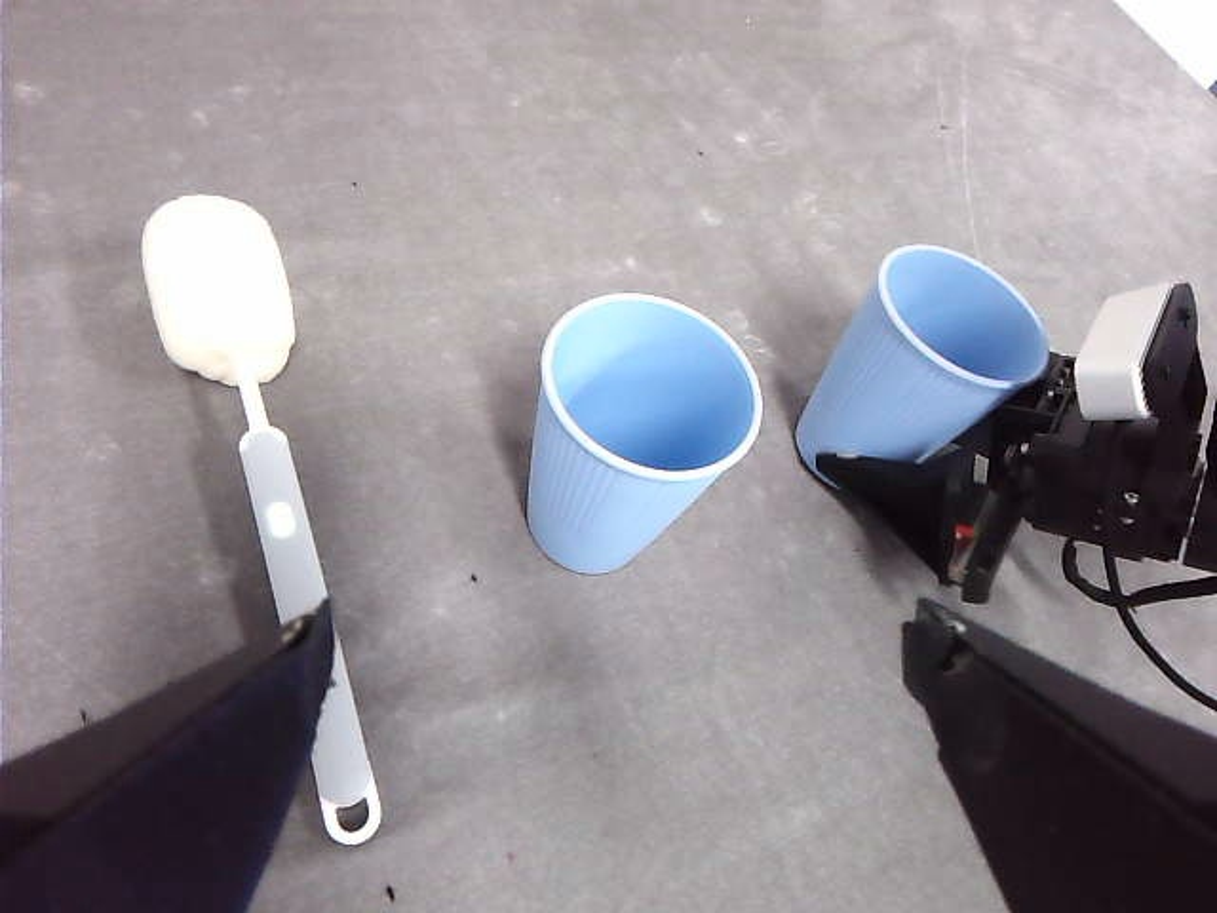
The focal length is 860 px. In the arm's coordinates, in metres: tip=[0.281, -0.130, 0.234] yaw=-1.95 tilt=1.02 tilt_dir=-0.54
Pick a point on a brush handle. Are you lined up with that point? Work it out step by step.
Brush handle: pixel (345, 778)
Going straight down, the gripper lands at: (466, 898)
Error right in the image: about -0.047 m
Error up in the image: about 0.035 m
Image right, in the arm's axes = (cos(yaw), sin(yaw)) = (cos(-1.95), sin(-1.95)) = (-0.370, -0.929)
Image up, in the arm's axes = (-sin(yaw), cos(yaw)) = (0.929, -0.370)
Move = error right * image right + error up * image up = -0.047 * (-0.370, -0.929) + 0.035 * (0.929, -0.370) = (0.050, 0.031) m
New position = tip + move = (0.281, -0.130) + (0.050, 0.031) = (0.331, -0.099) m
Length of the move = sqrt(0.050^2 + 0.031^2) = 0.059 m
Lined up (within 0.02 m)? 0.059 >= 0.02, so no
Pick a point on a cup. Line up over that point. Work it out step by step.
Cup: pixel (649, 404)
Going straight down, the gripper lands at: (466, 898)
Error right in the image: about 0.053 m
Error up in the image: about 0.185 m
Image right, in the arm's axes = (cos(yaw), sin(yaw)) = (cos(-1.95), sin(-1.95)) = (-0.370, -0.929)
Image up, in the arm's axes = (-sin(yaw), cos(yaw)) = (0.929, -0.370)
Move = error right * image right + error up * image up = 0.053 * (-0.370, -0.929) + 0.185 * (0.929, -0.370) = (0.152, -0.118) m
New position = tip + move = (0.281, -0.130) + (0.152, -0.118) = (0.433, -0.248) m
Length of the move = sqrt(0.152^2 + (-0.118)^2) = 0.192 m
Lined up before moving (within 0.02 m)? 0.192 >= 0.02, so no
